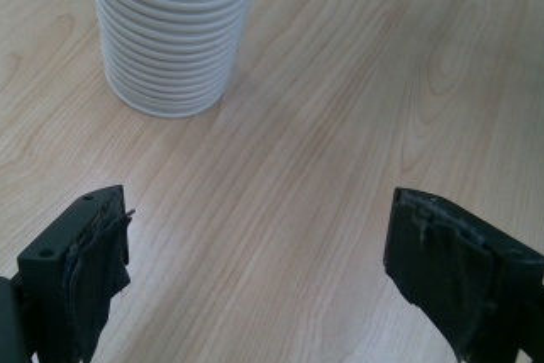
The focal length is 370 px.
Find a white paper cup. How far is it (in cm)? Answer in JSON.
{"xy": [168, 38], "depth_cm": 15.7}
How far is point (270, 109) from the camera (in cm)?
22.1
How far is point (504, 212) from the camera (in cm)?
22.2
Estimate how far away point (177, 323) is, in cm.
16.2
